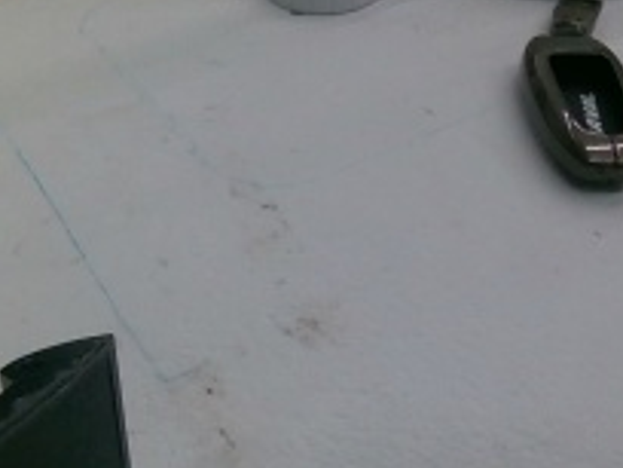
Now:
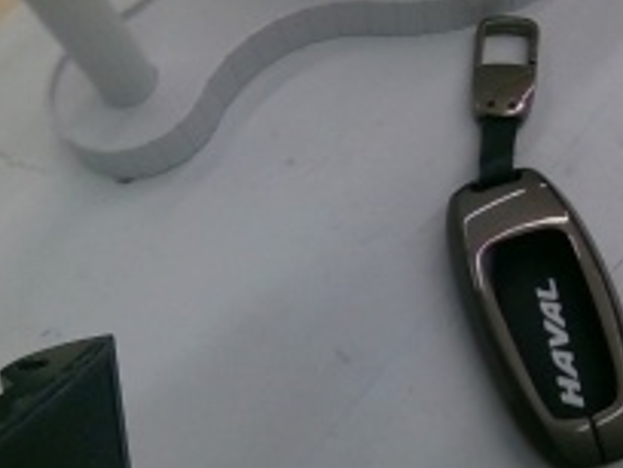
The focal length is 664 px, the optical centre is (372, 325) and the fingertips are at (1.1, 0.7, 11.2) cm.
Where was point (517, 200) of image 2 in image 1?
[576, 42]
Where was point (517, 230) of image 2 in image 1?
[574, 51]
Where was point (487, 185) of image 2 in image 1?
[555, 36]
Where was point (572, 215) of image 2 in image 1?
[615, 57]
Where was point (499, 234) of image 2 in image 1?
[560, 48]
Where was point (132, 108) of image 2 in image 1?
out of view
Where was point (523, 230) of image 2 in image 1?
[579, 52]
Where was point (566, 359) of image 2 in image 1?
[595, 123]
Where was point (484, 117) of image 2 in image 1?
[557, 26]
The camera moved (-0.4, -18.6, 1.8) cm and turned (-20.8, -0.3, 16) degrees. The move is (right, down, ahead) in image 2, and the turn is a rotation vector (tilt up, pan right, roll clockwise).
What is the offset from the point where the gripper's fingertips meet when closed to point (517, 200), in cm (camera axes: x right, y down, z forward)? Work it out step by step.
Same point in image 1: (576, 42)
Lens distortion: small
Corrected for the turn = (576, 42) rotated by (20.8, 0.3, -16) degrees = (489, -379)
Parallax in y = -379 − 200 = -579 px
Pixels from centre = -379 − 325 = -704 px
Depth = (focal length × move down − pixels from centre × move ahead) ÷ parallax = (664 × (-18.6) − (-704) × 1.8) ÷ (-579) = (-12350.4 − (-1267.2)) ÷ (-579) = -11083.2 ÷ (-579) = 19.1 cm
Right of the camera = (x − centre x) × depth ÷ focal length = (517 − 372) × 19.1 ÷ 664 = 4.2 cm
Down from the camera = (y − centre y) × depth ÷ focal length = (200 − 325) × 19.1 ÷ 664 = -3.6 cm
From the fingertips = (right, down, depth) − fingertips = (4.2, -3.6, 19.1) − (1.1, 0.7, 11.2) = (3.1, -4.3, 7.9) cm
Between the fingers? no
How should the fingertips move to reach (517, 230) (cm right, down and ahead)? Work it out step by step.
Same point in image 1: (574, 51)
Lens distortion: small
Corrected for the turn = (574, 51) rotated by (20.8, 0.3, -16) degrees = (489, -364)
Parallax in y = -364 − 230 = -594 px
Pixels from centre = -364 − 325 = -689 px
Depth = (focal length × move down − pixels from centre × move ahead) ÷ parallax = (664 × (-18.6) − (-689) × 1.8) ÷ (-594) = (-12350.4 − (-1240.2)) ÷ (-594) = -11110.2 ÷ (-594) = 18.7 cm
Right of the camera = (x − centre x) × depth ÷ focal length = (517 − 372) × 18.7 ÷ 664 = 4.1 cm
Down from the camera = (y − centre y) × depth ÷ focal length = (230 − 325) × 18.7 ÷ 664 = -2.7 cm
From the fingertips = (right, down, depth) − fingertips = (4.1, -2.7, 18.7) − (1.1, 0.7, 11.2) = (3.0, -3.4, 7.5) cm
Between the fingers? no
